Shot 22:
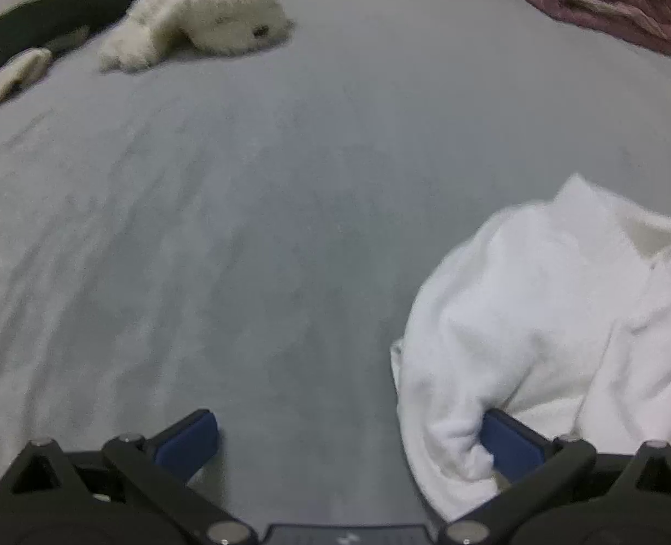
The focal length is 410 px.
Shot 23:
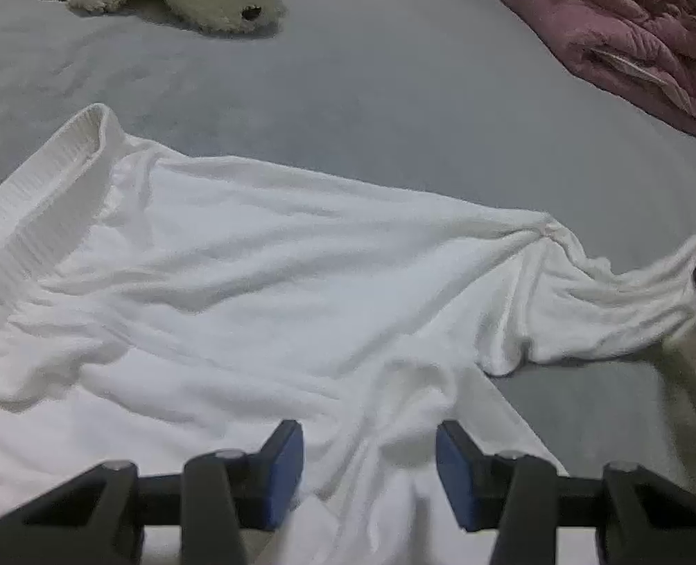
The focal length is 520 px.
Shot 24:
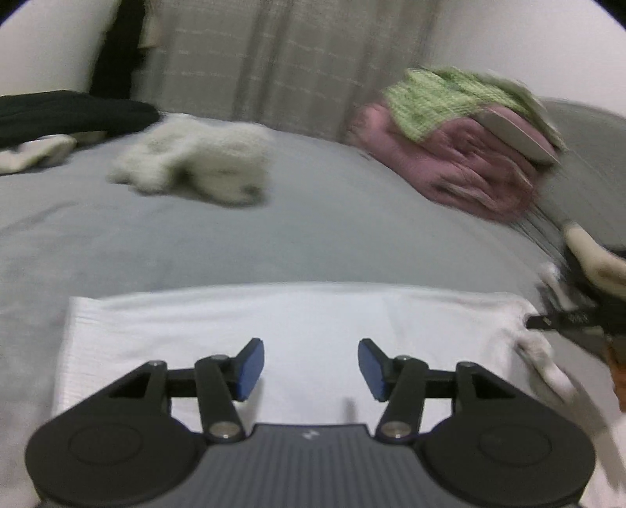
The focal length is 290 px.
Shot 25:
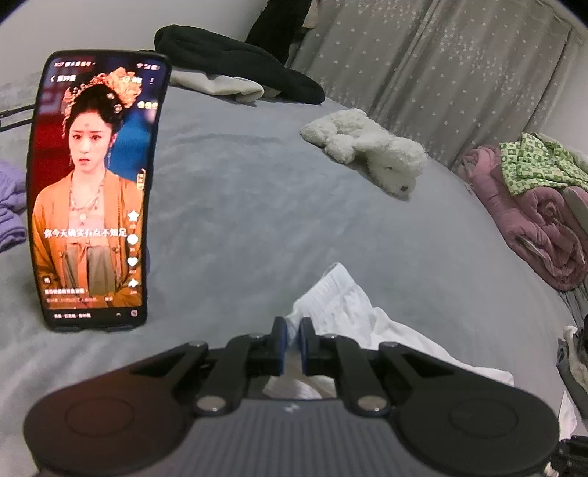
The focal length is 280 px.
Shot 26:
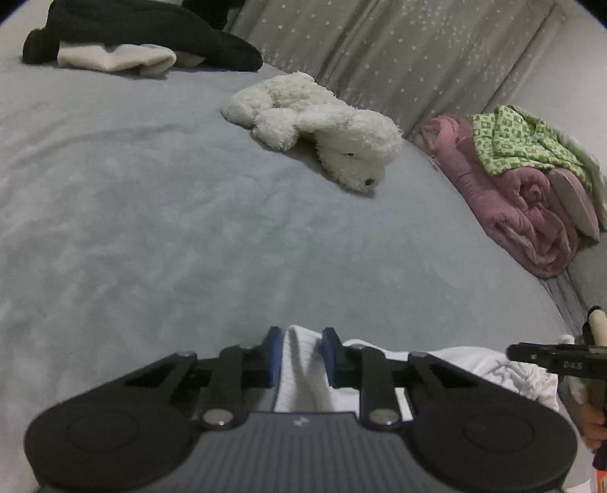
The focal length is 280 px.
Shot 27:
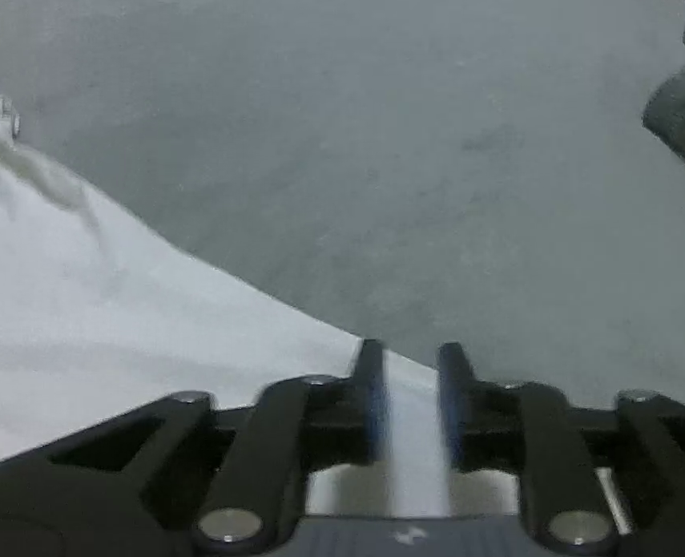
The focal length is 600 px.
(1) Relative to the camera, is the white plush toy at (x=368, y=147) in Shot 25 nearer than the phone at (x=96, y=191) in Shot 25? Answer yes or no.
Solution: no
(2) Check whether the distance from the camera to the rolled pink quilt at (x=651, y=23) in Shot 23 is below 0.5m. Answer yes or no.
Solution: no
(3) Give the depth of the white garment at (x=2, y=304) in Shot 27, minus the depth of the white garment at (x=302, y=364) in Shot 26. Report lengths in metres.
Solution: 0.029m
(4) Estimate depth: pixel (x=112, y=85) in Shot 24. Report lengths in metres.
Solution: 1.437m
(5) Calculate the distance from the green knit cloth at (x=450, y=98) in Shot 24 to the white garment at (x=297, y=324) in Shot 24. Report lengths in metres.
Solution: 0.977m
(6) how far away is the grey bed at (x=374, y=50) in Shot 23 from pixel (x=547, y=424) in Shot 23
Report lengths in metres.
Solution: 0.426m
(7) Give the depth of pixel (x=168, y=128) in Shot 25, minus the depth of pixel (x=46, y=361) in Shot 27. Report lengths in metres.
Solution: 0.180m
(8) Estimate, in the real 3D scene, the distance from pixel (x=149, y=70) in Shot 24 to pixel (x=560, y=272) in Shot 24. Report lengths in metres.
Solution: 2.577m
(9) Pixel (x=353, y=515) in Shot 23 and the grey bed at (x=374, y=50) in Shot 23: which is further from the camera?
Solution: the grey bed at (x=374, y=50) in Shot 23
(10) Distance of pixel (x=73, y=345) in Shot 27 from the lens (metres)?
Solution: 0.183m
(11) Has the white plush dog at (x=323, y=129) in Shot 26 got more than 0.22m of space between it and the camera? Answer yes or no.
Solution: yes
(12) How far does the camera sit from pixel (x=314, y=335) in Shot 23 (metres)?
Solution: 0.217m
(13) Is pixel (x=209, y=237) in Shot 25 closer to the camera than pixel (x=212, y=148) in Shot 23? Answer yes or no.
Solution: yes
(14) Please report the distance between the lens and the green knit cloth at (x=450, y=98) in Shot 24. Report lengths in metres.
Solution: 0.783m
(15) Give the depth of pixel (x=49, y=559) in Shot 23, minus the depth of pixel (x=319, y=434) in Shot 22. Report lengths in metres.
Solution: -0.093m
